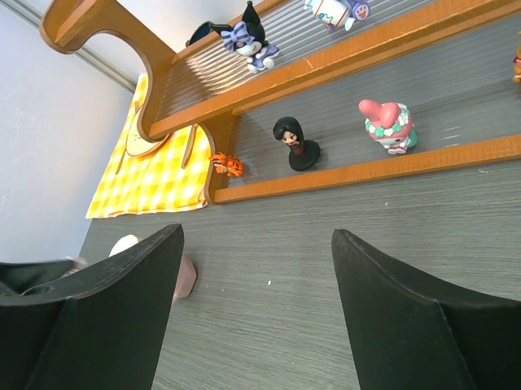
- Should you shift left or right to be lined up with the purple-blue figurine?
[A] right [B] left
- B
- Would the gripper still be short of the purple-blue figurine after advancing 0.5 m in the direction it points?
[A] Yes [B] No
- B
